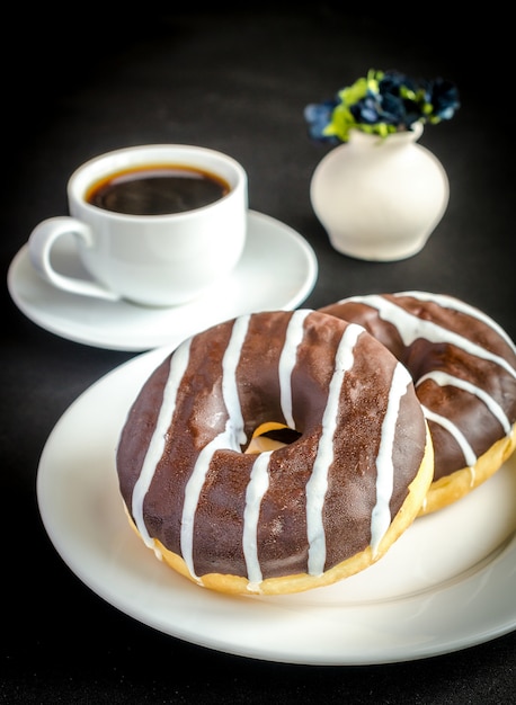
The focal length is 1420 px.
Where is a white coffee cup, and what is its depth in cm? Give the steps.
Pixel: (148, 239)
Edges: (30, 259), (247, 207)
Apparent span = √((247 - 30)² + (259 - 207)²) = 223 px
Real span ≈ 9.7 cm
Depth = focal length · real span / apparent span = 1420 · 9.7 / 223 = 61.8 cm
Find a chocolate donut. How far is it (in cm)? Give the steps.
Pixel: (285, 483)
Edges: (121, 492), (423, 416)
Apparent span = √((423 - 121)² + (492 - 416)²) = 311 px
Real span ≈ 10.5 cm
Depth = focal length · real span / apparent span = 1420 · 10.5 / 311 = 47.9 cm
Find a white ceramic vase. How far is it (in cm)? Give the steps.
Pixel: (380, 195)
Edges: (318, 217), (444, 171)
Apparent span = √((444 - 318)² + (217 - 171)²) = 134 px
Real span ≈ 6.3 cm
Depth = focal length · real span / apparent span = 1420 · 6.3 / 134 = 66.8 cm
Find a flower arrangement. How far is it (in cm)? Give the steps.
Pixel: (382, 106)
Edges: (305, 119), (457, 92)
Apparent span = √((457 - 305)² + (119 - 92)²) = 154 px
Real span ≈ 7.0 cm
Depth = focal length · real span / apparent span = 1420 · 7.0 / 154 = 64.5 cm
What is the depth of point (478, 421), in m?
0.514
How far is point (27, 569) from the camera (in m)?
0.519
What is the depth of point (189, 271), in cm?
62.3
